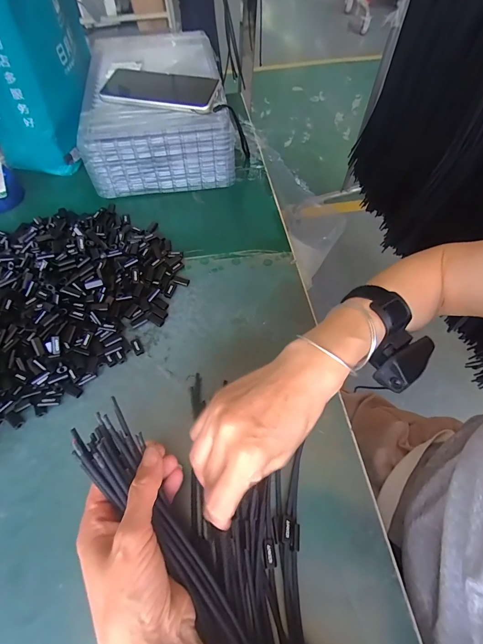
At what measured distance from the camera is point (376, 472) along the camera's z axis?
0.38 metres

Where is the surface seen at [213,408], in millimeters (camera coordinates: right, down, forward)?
(-21, 65, 243)

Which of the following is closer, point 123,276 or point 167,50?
point 123,276

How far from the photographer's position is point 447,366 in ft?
3.39

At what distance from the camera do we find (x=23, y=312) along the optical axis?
1.146ft

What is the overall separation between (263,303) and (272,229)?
14.0 cm

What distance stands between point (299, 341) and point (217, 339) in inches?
4.87

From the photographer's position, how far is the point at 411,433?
420 millimetres

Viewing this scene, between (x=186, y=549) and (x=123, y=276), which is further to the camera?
(x=123, y=276)

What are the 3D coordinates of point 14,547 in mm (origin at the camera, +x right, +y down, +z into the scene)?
(-189, 188, 267)

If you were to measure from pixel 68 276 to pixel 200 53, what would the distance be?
464 mm

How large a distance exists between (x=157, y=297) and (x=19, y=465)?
0.706ft

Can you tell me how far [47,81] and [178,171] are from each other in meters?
0.20

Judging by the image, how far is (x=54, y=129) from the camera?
0.47 m

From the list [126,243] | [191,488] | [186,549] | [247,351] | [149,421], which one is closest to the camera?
[186,549]

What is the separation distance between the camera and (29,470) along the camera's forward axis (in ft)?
0.97

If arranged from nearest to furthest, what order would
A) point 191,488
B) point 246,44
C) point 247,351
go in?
point 191,488, point 247,351, point 246,44

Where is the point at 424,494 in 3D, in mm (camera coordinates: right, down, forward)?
(170, 161, 299)

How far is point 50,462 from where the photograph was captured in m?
0.30

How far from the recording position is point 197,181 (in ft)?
1.61

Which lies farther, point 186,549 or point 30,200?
point 30,200

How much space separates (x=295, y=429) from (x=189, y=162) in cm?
40.4

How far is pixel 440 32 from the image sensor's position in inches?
27.74
